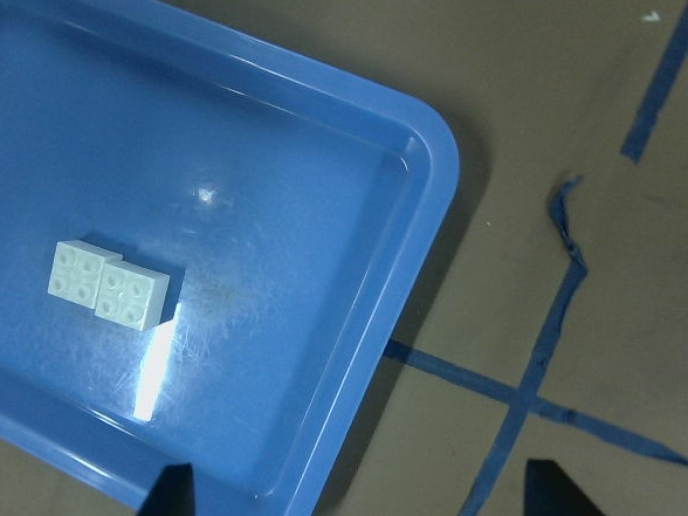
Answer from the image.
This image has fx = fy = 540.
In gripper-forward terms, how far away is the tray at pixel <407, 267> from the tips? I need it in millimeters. 110 millimeters
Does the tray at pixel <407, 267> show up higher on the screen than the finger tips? yes
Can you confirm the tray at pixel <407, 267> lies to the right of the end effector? yes
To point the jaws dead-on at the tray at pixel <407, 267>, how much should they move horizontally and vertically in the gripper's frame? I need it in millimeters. 32 millimeters right and 54 millimeters up
